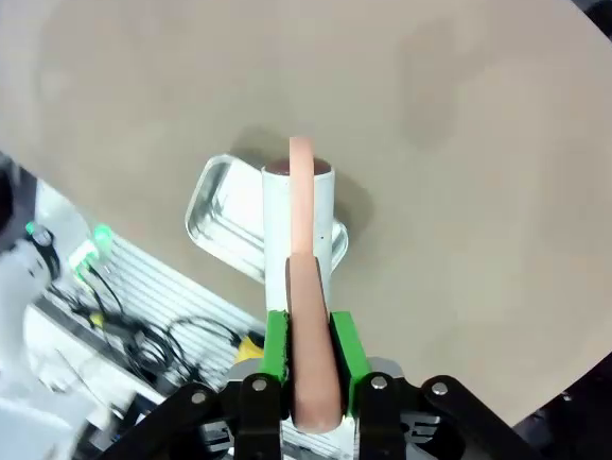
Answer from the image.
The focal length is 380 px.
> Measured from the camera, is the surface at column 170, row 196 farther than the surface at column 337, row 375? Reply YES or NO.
YES.
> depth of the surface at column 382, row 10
34.7cm from the camera.
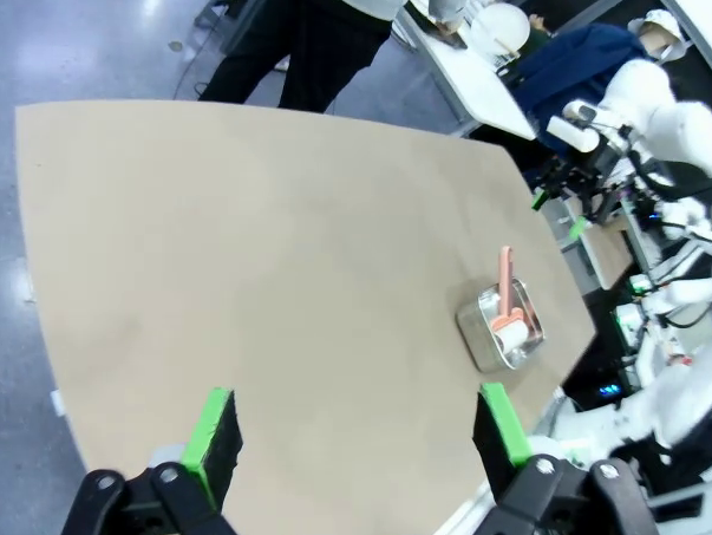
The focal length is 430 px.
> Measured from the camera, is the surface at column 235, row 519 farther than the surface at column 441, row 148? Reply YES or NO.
NO.
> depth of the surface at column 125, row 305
33.2cm from the camera.
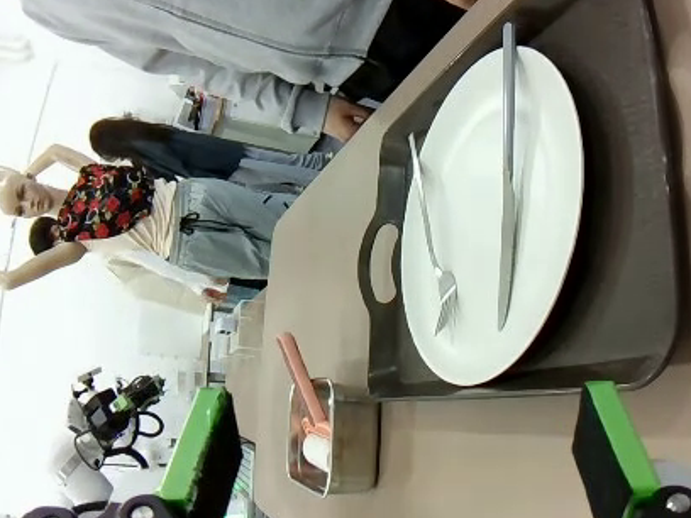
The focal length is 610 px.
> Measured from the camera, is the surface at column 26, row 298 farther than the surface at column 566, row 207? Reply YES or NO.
YES.
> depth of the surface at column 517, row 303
39.7cm from the camera.
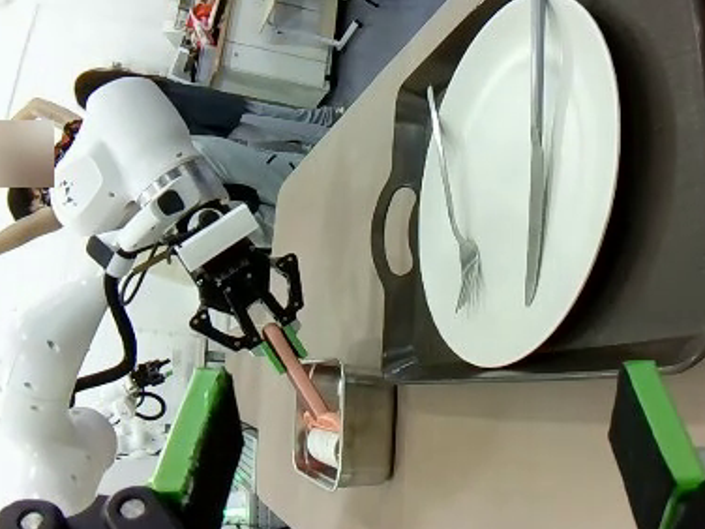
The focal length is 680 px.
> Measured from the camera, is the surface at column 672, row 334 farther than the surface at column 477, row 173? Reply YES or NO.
NO.
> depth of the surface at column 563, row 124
39.4cm from the camera.
